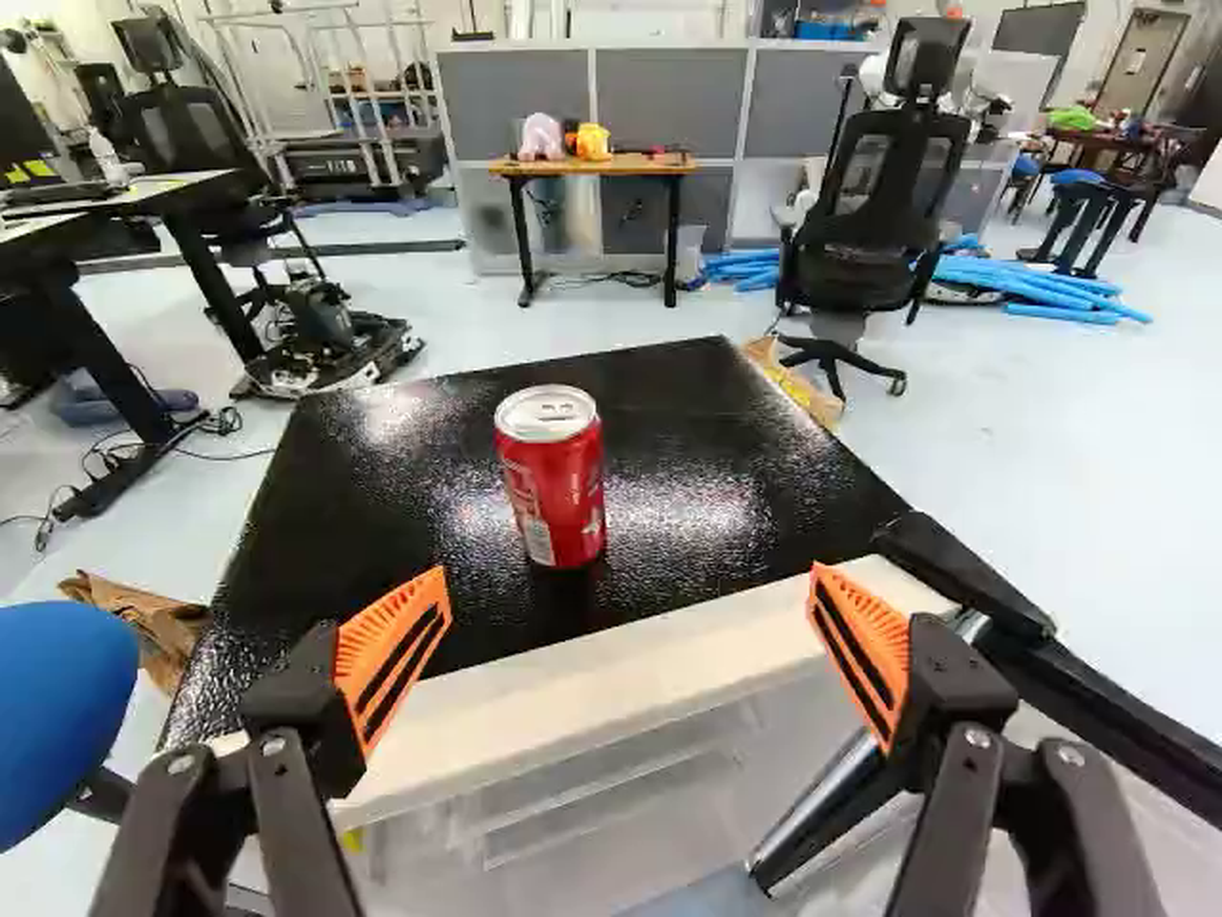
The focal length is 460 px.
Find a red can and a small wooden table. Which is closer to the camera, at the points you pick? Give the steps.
Red can: at (550, 474), depth ~ 24.2 cm
Small wooden table: at (594, 165), depth ~ 221.6 cm
Depths: 24.2 < 221.6
Answer: red can
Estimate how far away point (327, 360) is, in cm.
190.1
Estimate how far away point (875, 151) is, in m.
1.440
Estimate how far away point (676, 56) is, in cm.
227.5
